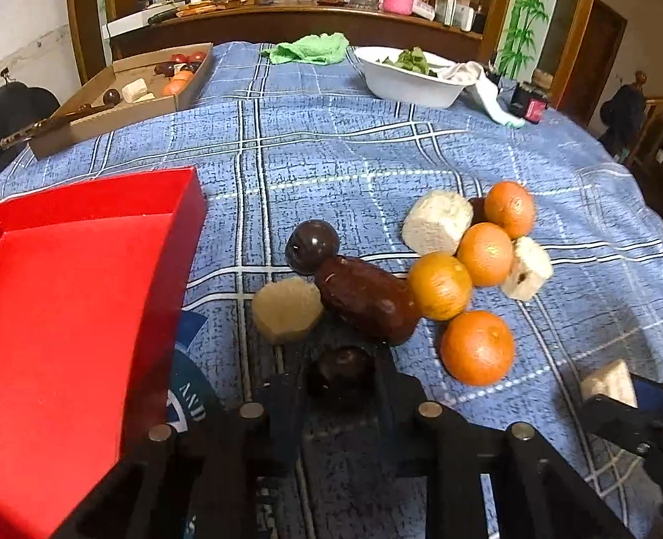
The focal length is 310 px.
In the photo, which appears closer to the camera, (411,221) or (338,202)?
(411,221)

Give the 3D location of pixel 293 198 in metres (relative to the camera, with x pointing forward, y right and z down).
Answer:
(0.197, -0.025, -0.046)

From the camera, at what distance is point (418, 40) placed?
23.68 inches

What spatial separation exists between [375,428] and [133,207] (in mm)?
192

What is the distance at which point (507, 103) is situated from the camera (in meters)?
0.391

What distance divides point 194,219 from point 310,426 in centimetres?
12.4

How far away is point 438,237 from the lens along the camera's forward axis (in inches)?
6.21

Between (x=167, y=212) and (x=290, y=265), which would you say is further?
(x=167, y=212)

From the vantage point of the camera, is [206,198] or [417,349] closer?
[417,349]

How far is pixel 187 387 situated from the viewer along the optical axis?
11.6 cm

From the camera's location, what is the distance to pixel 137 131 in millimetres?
237

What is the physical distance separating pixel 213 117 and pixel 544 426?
13.58 inches

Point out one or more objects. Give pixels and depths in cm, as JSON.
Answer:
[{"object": "brown oblong fruit", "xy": [367, 300], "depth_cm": 12.4}, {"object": "dark plum", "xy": [312, 247], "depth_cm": 14.4}, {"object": "blue plaid counter", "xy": [342, 144], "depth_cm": 24.0}, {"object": "small dark fruit", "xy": [342, 372], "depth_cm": 10.6}]

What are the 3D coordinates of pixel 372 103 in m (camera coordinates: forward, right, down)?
(0.275, 0.040, -0.167)

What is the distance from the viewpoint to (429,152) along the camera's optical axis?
25.2 cm

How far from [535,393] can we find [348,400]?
9.8 cm

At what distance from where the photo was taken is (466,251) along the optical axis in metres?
0.148

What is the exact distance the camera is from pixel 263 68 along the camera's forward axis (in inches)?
15.33
